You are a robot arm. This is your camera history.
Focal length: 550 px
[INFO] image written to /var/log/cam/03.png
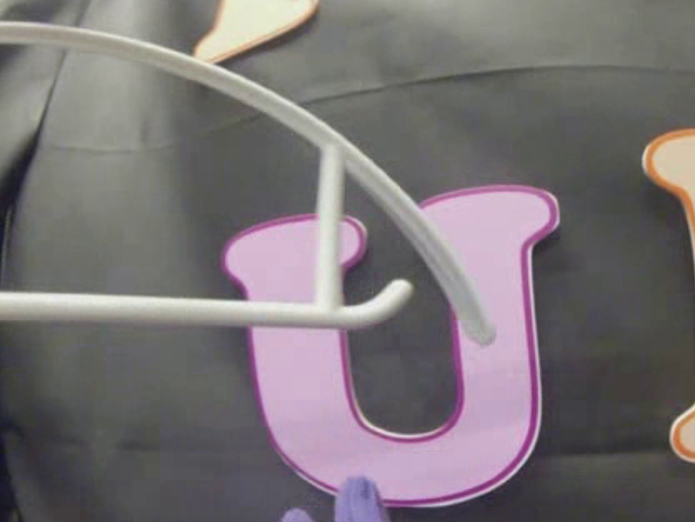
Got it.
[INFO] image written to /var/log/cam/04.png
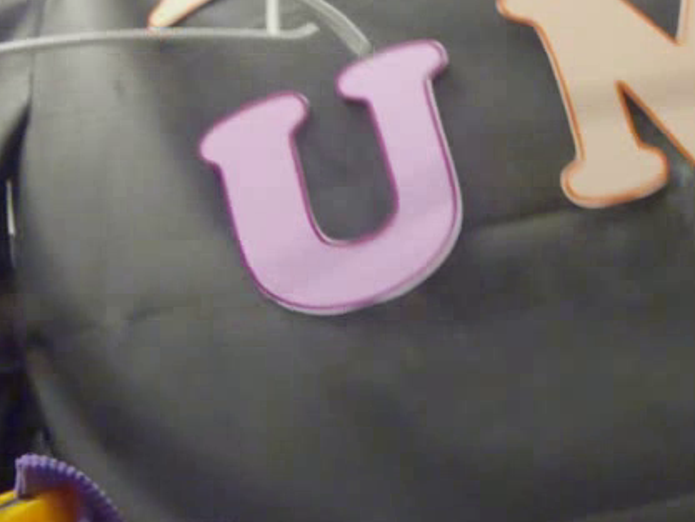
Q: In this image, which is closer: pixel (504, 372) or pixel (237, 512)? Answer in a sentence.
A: Pixel (504, 372) is closer to the camera.
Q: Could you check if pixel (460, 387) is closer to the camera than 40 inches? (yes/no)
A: Yes
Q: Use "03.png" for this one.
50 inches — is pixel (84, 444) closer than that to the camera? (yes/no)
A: Yes
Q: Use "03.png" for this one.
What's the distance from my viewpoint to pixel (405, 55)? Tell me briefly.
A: About 19.8 inches.
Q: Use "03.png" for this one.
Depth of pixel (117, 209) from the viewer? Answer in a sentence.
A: It's 22.4 inches away.
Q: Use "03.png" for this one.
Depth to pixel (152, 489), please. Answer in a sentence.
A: I'd estimate 20.6 inches.
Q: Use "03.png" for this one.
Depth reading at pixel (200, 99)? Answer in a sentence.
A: The depth is 23.2 inches.
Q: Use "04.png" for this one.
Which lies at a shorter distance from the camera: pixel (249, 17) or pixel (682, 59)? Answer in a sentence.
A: Pixel (682, 59) is nearer the lens.
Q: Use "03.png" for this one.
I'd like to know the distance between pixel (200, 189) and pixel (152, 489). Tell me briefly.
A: About 14.3 inches, straight-line.
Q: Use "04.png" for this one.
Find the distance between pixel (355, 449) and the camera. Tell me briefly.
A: Estimated at 21.2 inches.
